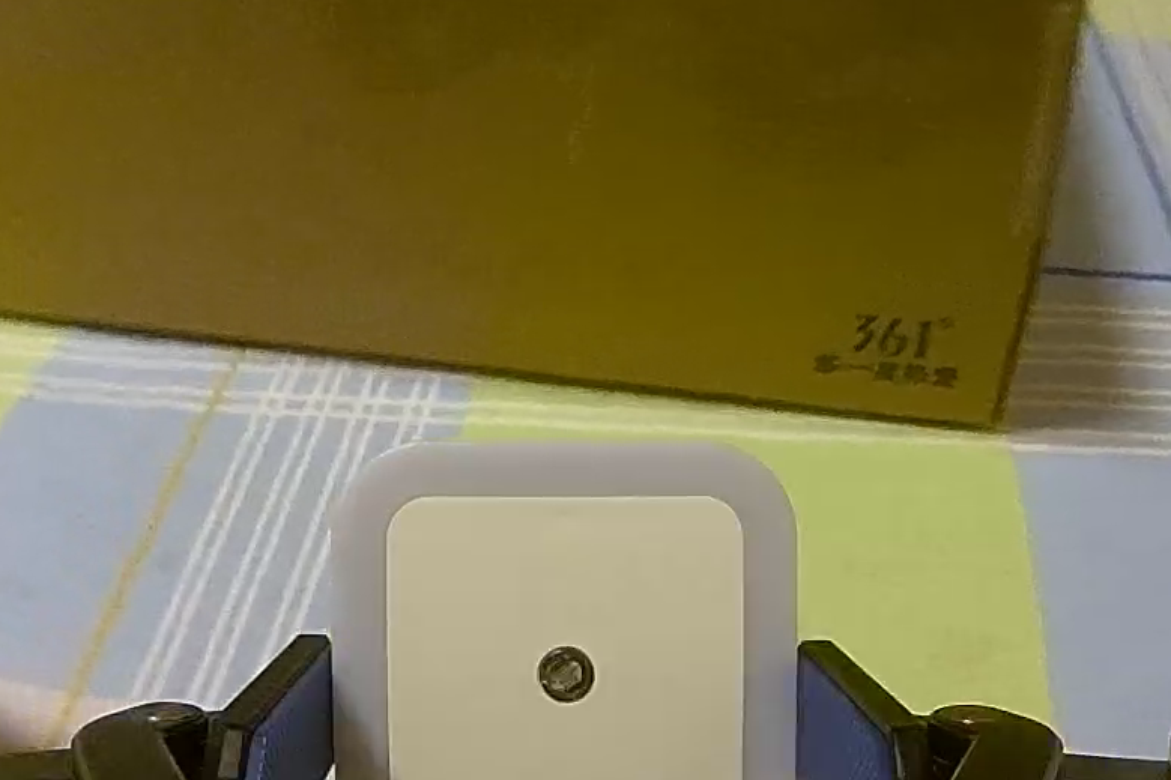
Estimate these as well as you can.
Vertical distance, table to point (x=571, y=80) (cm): 9.6
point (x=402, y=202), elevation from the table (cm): 5.8
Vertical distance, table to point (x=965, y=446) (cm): 0.0
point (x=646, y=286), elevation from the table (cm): 3.8
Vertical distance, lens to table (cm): 21.5
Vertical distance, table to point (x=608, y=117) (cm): 8.6
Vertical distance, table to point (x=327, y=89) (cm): 9.1
